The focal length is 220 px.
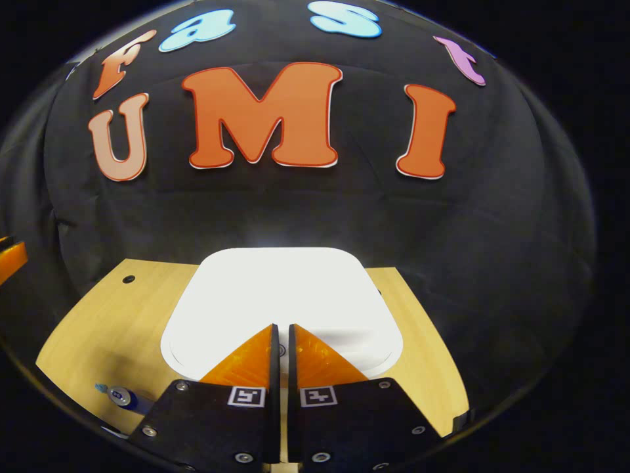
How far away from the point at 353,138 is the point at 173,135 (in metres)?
0.407

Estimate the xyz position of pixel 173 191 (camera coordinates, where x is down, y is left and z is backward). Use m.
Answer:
(-0.136, 0.354, -0.435)

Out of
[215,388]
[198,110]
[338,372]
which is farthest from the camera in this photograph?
[198,110]

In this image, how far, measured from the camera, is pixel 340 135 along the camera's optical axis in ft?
1.280

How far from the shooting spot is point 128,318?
34.4 centimetres

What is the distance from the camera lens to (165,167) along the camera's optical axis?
15.59 inches

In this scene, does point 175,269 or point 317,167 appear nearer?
point 317,167

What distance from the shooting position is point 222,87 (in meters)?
0.301

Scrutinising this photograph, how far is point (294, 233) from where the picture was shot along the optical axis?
0.524 meters

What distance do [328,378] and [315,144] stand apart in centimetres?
43.3

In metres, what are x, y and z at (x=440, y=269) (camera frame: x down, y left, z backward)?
(0.117, -0.431, -0.613)

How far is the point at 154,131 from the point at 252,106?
25.6 centimetres

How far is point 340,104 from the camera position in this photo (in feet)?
1.147

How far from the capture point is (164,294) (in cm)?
45.4

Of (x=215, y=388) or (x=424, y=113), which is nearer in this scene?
(x=215, y=388)

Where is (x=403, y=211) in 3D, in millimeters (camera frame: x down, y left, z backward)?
(-72, -226, -498)

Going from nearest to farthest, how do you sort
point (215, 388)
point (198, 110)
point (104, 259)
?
1. point (215, 388)
2. point (198, 110)
3. point (104, 259)

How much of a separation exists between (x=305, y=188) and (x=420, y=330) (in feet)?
1.553

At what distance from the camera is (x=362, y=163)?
42.8 centimetres

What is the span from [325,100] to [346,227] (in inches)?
13.40

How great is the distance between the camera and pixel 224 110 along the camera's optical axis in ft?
1.099

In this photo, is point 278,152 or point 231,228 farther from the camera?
point 231,228

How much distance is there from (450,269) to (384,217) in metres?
0.357
